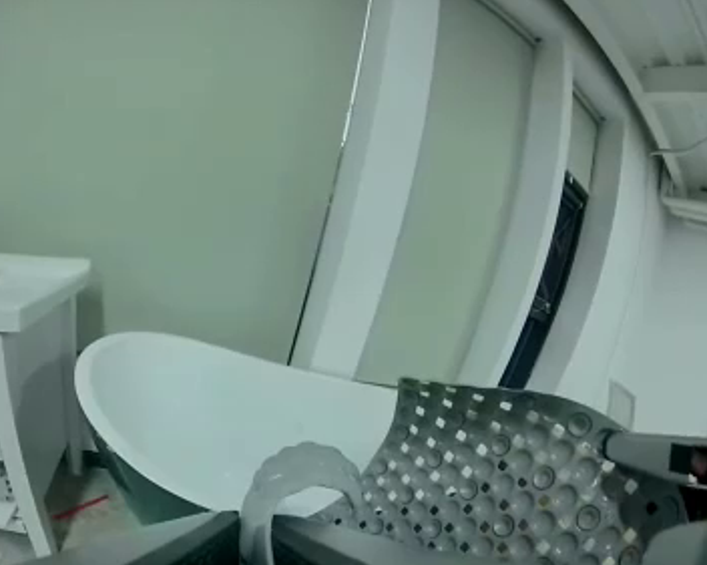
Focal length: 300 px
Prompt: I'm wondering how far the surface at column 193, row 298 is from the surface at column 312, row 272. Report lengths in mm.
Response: roughly 482 millimeters

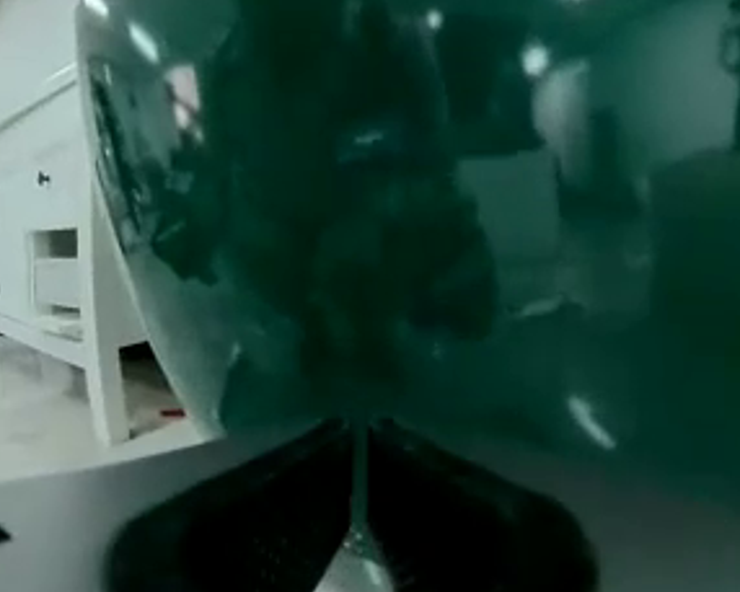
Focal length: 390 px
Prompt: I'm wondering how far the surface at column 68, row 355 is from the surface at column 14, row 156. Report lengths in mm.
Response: roughly 579 millimeters

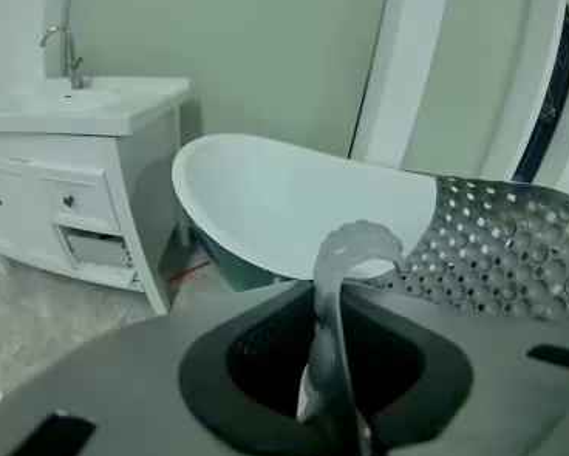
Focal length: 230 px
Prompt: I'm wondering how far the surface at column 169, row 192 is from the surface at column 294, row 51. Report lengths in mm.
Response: roughly 835 millimeters

